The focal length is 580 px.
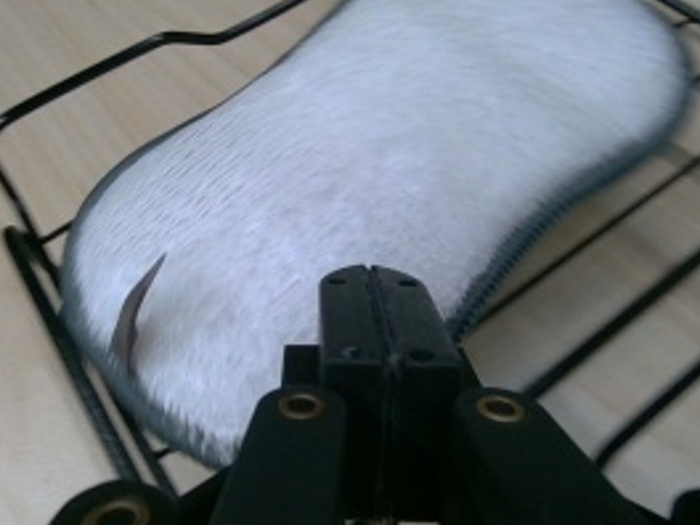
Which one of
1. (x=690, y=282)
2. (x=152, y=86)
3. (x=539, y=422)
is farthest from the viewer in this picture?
(x=152, y=86)

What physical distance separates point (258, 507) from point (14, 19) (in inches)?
10.72

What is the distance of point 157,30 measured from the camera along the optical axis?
0.776 ft

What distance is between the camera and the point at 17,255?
0.613 feet

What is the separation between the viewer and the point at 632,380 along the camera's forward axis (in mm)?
158

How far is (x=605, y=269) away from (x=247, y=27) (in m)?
0.16

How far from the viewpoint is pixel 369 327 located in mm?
84

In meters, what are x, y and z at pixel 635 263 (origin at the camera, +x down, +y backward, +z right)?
(0.000, -0.174, 0.083)

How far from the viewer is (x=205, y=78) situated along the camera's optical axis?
0.727ft

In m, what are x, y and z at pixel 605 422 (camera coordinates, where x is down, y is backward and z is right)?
(0.042, -0.153, 0.066)

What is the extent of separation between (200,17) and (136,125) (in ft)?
0.20

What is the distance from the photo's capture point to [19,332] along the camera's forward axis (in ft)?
0.57

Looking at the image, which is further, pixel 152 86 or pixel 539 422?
pixel 152 86

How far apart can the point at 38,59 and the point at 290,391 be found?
0.740 feet

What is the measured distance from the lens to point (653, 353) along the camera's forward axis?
0.16 m

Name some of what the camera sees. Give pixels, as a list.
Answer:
- sponge (385,152)
- rack (51,311)

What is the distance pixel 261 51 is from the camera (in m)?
0.23

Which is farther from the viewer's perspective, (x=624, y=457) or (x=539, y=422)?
(x=624, y=457)
